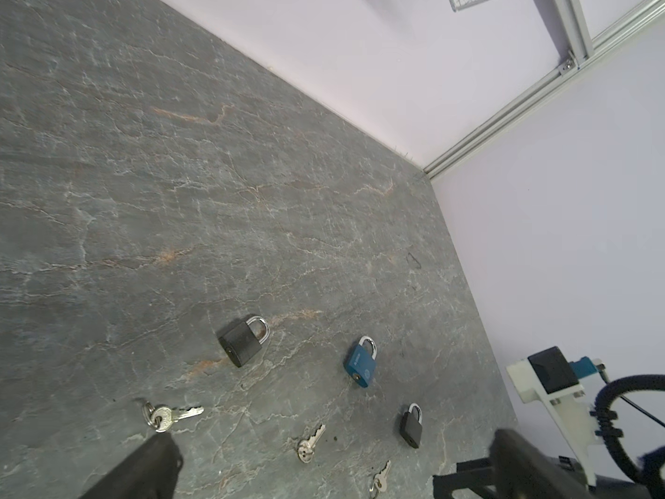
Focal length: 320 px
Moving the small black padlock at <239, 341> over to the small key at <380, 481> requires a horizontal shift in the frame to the right.
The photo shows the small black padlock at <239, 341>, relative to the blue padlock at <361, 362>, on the left.
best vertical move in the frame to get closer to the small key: down
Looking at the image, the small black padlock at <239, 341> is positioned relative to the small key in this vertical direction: up.
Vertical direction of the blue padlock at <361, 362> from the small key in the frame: up
